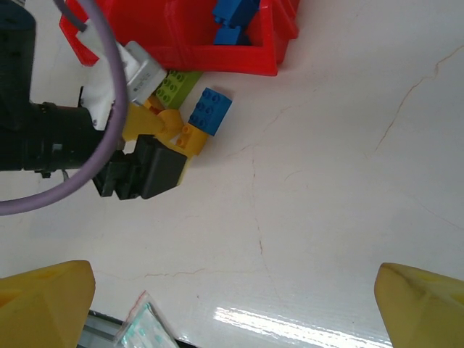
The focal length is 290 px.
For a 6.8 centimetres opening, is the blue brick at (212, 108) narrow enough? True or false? True
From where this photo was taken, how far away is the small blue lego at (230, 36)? 31.5 centimetres
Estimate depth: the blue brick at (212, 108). 33.2 centimetres
